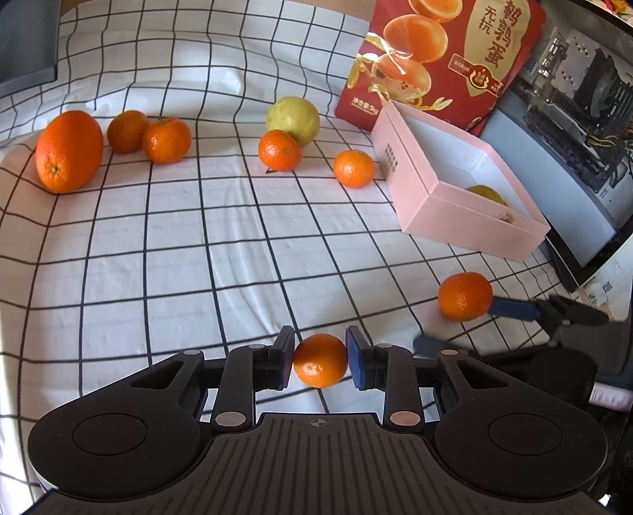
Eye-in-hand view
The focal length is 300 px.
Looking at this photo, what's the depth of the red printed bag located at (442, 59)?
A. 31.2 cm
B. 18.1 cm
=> A
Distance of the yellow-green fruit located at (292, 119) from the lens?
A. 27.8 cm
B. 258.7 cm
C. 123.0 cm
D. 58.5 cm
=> A
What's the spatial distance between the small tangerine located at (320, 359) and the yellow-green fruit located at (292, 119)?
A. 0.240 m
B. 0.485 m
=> A
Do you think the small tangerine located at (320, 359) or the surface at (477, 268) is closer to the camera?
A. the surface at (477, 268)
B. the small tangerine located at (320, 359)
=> B
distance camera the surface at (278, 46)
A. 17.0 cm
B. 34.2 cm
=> B
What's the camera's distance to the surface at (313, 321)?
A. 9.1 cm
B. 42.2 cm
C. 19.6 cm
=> C
